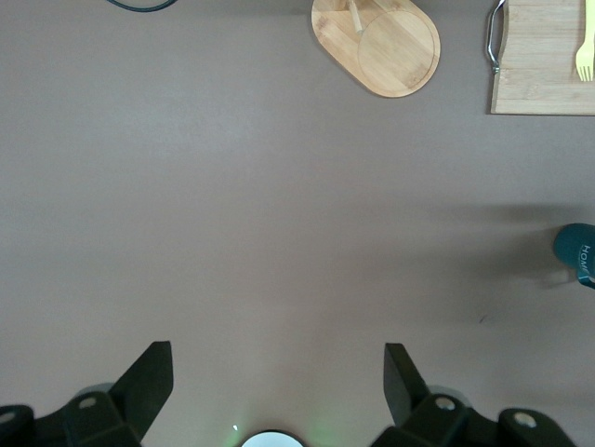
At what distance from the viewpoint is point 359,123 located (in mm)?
593

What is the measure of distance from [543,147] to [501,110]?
101 mm

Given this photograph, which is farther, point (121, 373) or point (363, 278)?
point (121, 373)

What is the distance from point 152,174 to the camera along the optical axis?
2.036 ft

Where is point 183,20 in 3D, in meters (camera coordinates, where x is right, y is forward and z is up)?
(-0.187, 0.572, 0.332)

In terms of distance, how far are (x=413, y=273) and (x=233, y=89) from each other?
0.438 meters

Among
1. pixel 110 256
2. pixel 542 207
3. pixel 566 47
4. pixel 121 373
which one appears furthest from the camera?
pixel 121 373

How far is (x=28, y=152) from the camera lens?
0.621m

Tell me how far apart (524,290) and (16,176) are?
92.2 centimetres

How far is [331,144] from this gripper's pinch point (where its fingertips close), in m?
0.484

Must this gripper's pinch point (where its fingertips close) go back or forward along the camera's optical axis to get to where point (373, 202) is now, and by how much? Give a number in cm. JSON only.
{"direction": "forward", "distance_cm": 45.2}

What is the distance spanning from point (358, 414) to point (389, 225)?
37.4cm

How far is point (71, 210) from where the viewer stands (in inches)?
25.13

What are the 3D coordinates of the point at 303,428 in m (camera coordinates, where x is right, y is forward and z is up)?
(0.006, 0.704, -0.395)

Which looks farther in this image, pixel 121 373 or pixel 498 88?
pixel 121 373

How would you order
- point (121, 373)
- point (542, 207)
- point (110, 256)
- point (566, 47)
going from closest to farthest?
point (566, 47), point (542, 207), point (110, 256), point (121, 373)

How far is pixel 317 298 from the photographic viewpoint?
65.2 cm

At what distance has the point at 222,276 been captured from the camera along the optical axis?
2.134 ft

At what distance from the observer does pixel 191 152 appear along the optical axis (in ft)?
2.006

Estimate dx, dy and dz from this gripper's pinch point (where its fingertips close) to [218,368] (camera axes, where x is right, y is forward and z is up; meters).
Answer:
(-0.147, 0.522, -0.206)

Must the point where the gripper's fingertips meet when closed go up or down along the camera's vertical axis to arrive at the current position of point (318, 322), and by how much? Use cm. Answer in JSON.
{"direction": "down", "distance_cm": 11.2}

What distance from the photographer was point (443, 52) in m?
0.567

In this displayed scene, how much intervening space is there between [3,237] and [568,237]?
987mm

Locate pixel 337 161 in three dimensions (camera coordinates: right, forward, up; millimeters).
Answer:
(61, 606, 111)

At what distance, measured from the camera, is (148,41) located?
580 millimetres

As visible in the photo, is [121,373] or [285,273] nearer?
[285,273]

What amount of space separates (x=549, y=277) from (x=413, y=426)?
0.674 metres
